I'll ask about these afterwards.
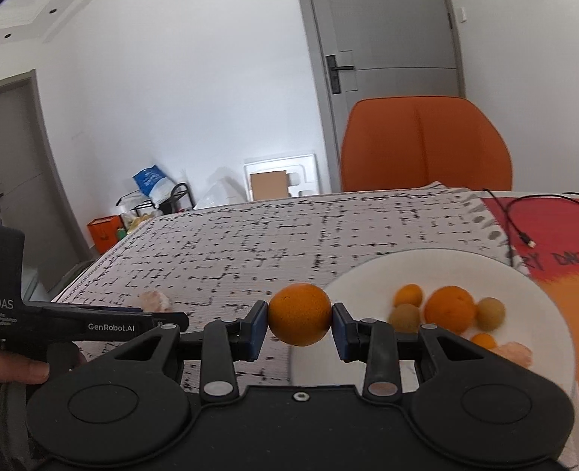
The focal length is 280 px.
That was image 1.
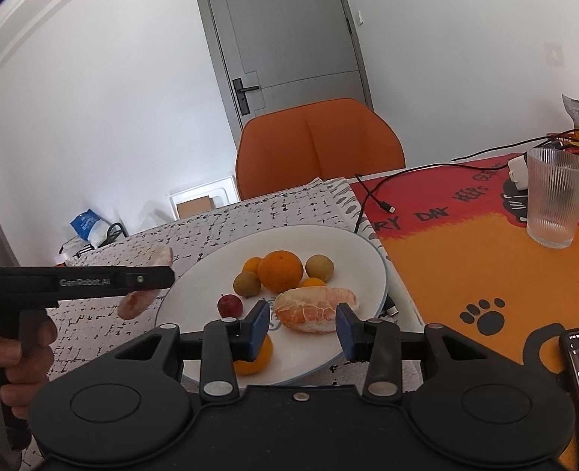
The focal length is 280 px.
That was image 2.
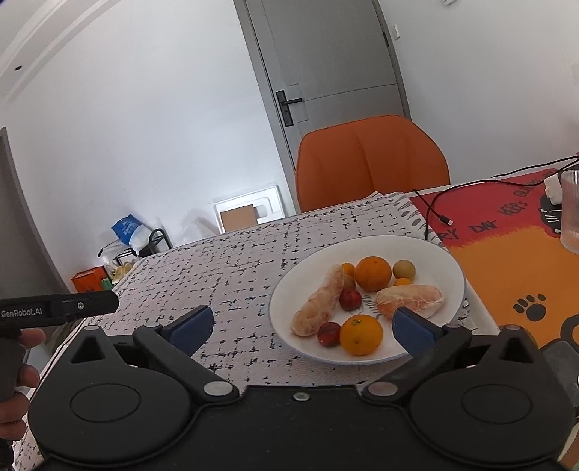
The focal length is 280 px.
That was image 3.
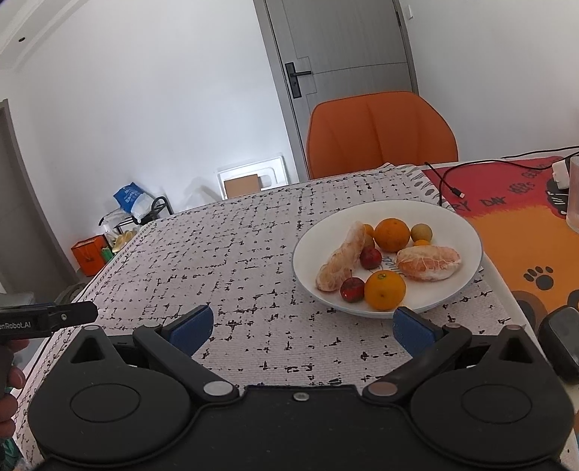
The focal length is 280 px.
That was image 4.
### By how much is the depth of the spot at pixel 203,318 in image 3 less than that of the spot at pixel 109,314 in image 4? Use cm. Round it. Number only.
24

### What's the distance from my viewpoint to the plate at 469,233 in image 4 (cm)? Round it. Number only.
26

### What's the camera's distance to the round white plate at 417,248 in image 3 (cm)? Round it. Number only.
31

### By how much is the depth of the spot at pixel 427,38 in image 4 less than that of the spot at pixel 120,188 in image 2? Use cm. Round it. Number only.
64

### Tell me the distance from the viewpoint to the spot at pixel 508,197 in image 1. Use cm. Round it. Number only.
38

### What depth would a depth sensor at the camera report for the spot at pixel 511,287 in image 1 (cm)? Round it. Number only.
17

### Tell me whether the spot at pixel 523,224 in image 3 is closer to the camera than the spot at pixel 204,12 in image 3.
yes

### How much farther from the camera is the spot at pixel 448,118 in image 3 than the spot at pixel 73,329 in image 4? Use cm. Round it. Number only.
74

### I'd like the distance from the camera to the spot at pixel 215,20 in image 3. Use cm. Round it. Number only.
137

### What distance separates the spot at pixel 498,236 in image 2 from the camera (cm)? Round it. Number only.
26

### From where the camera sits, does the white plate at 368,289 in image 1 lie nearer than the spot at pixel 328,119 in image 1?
yes

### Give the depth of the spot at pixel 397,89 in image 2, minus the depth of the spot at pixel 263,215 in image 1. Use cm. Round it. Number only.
68

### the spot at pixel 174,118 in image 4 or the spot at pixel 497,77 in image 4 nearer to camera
spot at pixel 497,77 in image 4

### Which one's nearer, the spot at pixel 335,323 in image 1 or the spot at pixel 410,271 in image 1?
spot at pixel 335,323 in image 1

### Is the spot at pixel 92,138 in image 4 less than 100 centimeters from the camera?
no

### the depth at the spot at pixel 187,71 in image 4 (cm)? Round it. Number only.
153

